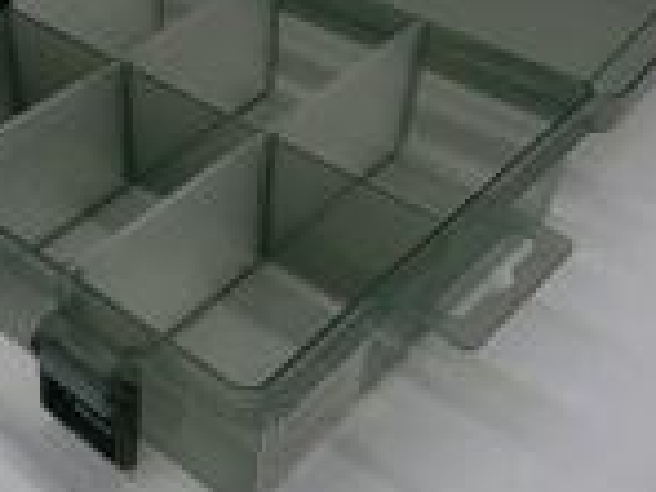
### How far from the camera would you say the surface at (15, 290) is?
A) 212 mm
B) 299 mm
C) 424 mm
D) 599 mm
A)

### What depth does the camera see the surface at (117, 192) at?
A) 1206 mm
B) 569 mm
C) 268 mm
C)

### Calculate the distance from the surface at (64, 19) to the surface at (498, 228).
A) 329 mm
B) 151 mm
B)

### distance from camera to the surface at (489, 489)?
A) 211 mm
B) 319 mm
A)

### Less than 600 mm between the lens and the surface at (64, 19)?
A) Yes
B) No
A)

